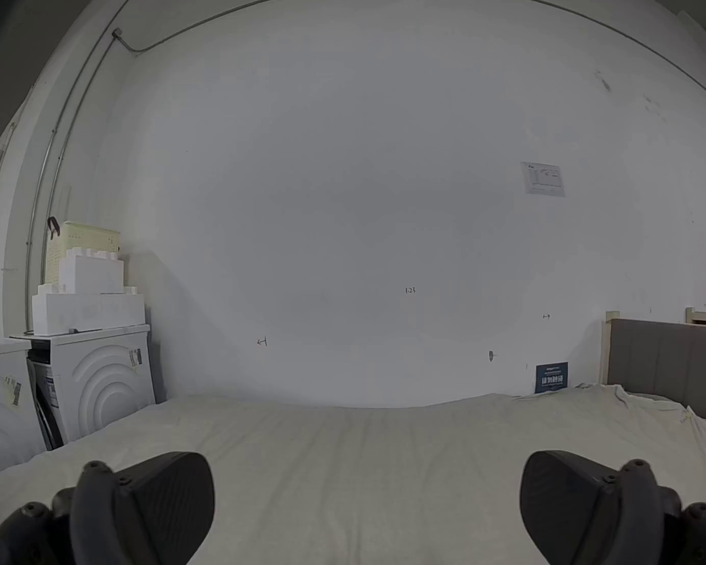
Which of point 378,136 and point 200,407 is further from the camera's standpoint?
point 378,136

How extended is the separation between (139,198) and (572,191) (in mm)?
2311

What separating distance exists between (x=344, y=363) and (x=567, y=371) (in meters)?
1.019

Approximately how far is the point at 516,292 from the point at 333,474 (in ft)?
3.266

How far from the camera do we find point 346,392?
1.145 meters

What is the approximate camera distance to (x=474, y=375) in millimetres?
1089

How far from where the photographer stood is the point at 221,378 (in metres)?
1.222

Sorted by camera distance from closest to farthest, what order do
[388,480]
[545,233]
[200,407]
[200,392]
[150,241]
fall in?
[388,480], [200,407], [545,233], [200,392], [150,241]

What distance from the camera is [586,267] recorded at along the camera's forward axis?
1.058 meters

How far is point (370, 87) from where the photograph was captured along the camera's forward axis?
4.083ft

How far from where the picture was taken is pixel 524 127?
1.143 m

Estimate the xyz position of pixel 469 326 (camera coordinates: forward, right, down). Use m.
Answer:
(1.111, 0.476, 0.173)

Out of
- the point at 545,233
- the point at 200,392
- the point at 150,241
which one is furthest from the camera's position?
the point at 150,241

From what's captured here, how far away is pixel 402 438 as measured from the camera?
2.476ft

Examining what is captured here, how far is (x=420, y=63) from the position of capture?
1.227 m

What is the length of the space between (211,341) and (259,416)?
1.583 ft

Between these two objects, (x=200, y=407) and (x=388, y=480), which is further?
(x=200, y=407)

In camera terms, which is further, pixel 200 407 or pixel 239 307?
pixel 239 307

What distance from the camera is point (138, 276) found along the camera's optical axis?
1335mm

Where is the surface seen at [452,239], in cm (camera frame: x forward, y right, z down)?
(114.8, 40.9, -18.3)

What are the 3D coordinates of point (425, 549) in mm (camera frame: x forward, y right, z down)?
(318, 112, 426)

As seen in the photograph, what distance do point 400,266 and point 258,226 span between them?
65.3cm

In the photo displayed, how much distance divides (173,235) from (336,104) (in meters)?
1.039
